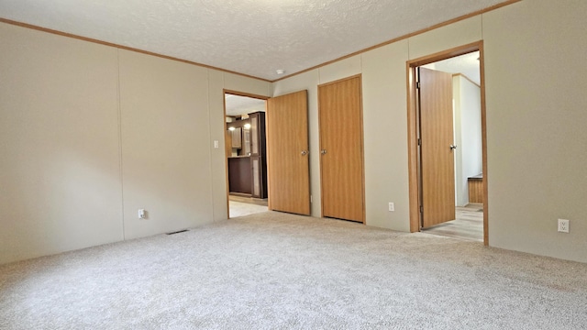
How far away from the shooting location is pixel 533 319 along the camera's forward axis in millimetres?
1565

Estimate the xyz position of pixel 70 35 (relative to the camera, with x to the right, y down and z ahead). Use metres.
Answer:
(-2.45, -1.42, 3.15)

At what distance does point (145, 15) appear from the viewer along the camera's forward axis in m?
2.77

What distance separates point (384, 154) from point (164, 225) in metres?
3.09

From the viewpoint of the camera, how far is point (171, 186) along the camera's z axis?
3.96 metres

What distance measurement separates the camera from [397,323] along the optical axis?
5.14ft

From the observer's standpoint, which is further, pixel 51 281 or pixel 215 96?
pixel 215 96

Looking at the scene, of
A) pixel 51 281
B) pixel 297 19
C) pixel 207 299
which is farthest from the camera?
pixel 297 19

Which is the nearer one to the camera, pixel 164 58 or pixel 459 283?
pixel 459 283

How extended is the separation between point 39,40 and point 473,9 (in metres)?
4.45

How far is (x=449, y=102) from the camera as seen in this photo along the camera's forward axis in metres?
4.15

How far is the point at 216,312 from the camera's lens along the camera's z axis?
174 cm

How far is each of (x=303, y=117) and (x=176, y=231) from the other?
2.56 m

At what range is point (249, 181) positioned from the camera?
7.56 meters

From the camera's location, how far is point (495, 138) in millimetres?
2855

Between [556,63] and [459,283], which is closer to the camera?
[459,283]

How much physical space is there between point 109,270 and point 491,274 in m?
3.12

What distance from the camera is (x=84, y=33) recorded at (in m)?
3.15

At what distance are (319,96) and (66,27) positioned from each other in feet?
10.5

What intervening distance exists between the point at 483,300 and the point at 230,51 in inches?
145

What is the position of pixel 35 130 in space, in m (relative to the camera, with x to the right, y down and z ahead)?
(-2.64, -0.35, 2.94)

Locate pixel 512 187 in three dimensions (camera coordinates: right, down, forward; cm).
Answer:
(210, 22, 276)

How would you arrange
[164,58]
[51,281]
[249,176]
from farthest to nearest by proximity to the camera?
1. [249,176]
2. [164,58]
3. [51,281]
